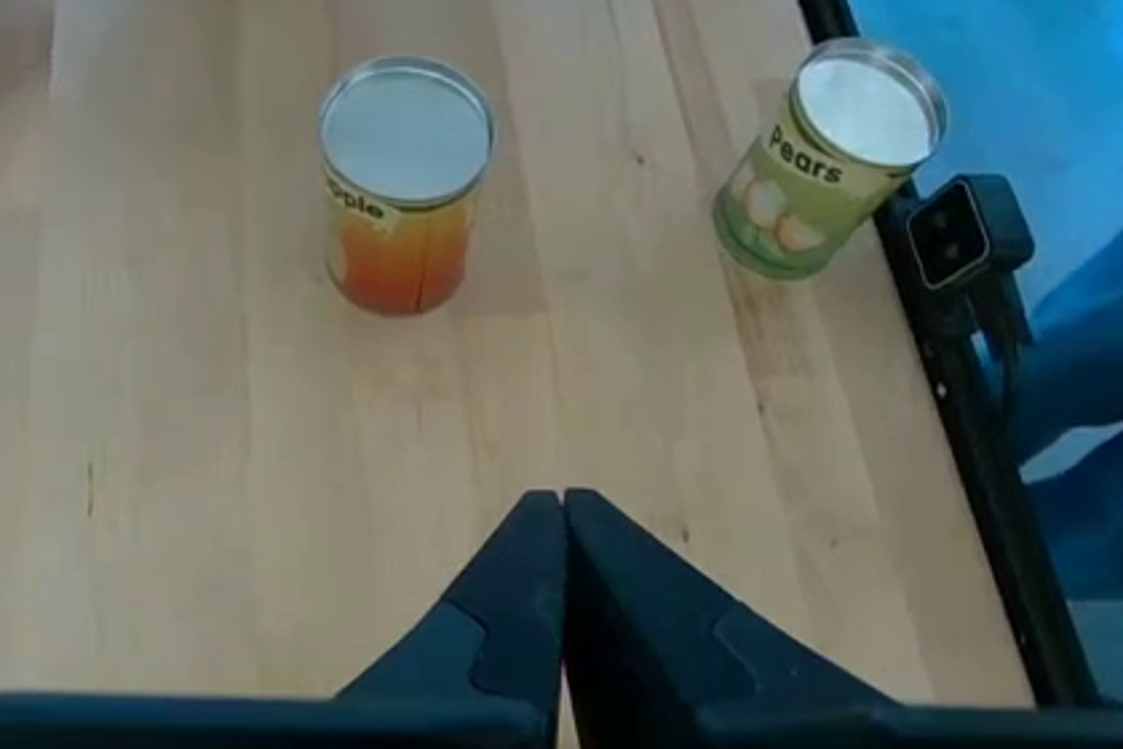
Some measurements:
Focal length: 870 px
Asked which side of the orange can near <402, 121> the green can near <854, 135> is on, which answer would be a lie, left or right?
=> left
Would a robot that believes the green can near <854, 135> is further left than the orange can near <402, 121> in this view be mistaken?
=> yes
